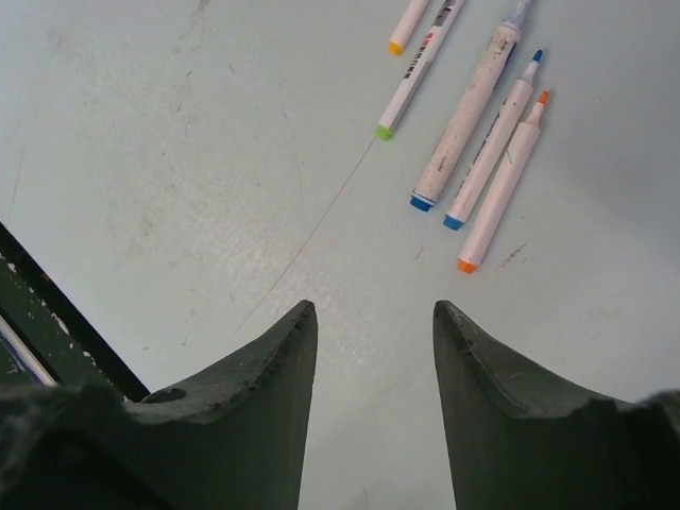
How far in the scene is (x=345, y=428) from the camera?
31.6cm

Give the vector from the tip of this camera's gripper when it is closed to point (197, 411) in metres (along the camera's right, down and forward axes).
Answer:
(-0.032, 0.005, -0.081)

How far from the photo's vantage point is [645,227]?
9.36 inches

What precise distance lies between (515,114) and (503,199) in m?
0.048

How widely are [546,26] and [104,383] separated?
42.1 centimetres

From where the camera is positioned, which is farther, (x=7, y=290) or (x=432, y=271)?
(x=7, y=290)

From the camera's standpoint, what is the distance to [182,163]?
354mm

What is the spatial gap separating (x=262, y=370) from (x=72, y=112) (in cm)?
39.2

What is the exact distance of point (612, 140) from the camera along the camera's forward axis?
24.1 cm

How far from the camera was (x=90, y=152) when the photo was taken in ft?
1.276

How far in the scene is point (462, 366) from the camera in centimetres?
9.2

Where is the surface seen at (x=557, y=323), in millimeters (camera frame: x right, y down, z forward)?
(128, 40, 258)

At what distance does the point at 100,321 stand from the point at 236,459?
37.9cm

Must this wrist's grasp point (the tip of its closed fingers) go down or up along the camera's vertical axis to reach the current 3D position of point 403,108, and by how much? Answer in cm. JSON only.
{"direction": "up", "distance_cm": 10.8}

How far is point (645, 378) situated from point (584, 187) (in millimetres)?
113

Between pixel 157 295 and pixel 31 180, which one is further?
pixel 31 180

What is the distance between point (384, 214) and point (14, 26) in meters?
0.371

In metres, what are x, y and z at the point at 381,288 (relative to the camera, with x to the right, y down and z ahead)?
(0.028, 0.022, 0.299)

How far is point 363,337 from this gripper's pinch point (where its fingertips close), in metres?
0.162

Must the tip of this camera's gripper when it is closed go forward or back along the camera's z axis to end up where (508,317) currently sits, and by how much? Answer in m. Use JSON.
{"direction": "forward", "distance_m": 0.120}

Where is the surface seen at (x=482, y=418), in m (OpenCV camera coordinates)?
(0.025, 0.028, 0.076)

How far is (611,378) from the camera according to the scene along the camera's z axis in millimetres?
249

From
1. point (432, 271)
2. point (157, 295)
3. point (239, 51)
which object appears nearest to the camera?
point (432, 271)

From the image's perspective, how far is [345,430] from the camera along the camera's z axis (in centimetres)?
31.7

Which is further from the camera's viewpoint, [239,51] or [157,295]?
[157,295]

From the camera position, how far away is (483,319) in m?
0.275

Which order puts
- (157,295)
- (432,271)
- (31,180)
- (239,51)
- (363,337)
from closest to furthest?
(432,271), (363,337), (239,51), (157,295), (31,180)
